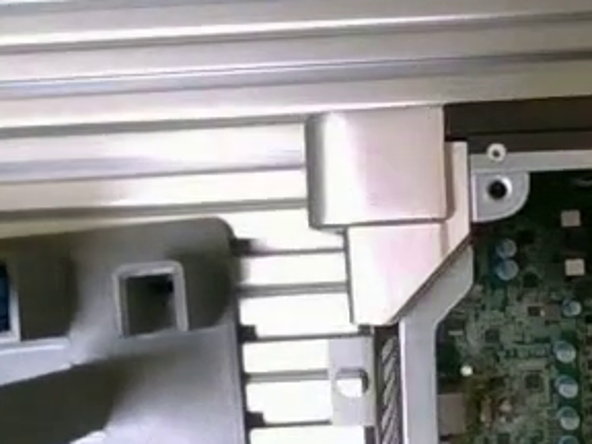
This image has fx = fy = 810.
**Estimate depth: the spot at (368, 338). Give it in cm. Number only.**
22.0

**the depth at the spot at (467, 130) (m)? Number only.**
0.203

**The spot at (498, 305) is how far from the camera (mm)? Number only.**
345

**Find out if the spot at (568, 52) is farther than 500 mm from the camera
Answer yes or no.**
No.

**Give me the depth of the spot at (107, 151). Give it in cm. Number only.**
39.8

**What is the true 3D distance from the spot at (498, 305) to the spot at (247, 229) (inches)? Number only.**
4.8

